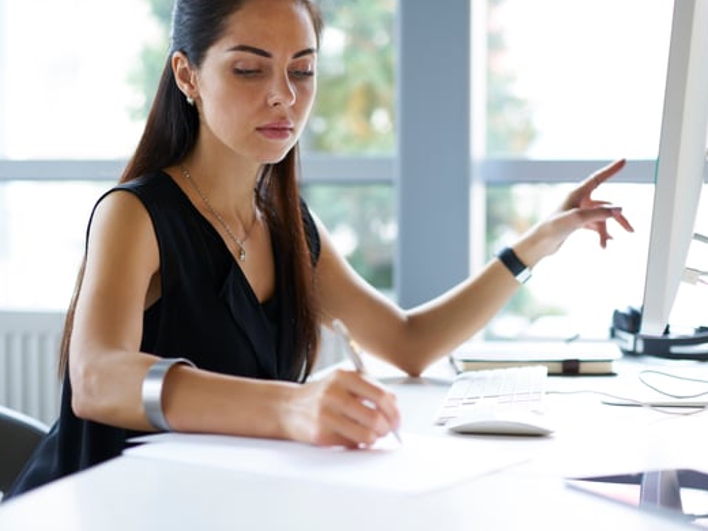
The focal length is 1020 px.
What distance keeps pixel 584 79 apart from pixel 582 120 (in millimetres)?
104

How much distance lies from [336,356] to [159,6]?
120 centimetres

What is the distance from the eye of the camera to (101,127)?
3.14 m

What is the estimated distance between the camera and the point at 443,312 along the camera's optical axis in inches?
74.0

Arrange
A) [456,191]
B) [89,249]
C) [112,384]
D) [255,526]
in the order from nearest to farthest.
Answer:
[255,526]
[112,384]
[89,249]
[456,191]

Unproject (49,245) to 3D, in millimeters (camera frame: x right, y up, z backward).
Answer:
(-943, 61, -3192)

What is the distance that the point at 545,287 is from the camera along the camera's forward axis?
267cm

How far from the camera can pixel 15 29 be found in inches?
127

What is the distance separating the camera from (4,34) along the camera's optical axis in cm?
323

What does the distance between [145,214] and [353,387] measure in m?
0.55

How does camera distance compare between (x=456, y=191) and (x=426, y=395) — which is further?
(x=456, y=191)

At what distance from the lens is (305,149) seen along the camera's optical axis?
300cm

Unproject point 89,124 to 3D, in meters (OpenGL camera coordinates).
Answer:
(-0.81, 0.43, -3.15)

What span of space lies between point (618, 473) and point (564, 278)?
160 centimetres

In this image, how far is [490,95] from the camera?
271cm

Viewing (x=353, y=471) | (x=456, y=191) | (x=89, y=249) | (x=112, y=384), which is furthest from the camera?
(x=456, y=191)

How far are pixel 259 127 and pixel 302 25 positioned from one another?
0.60ft

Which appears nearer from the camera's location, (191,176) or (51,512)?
(51,512)

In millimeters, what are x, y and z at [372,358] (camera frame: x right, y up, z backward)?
(37, -186, -2037)

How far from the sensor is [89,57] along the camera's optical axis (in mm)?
3133

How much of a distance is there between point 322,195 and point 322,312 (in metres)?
1.10

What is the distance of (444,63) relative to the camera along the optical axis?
2.57 m
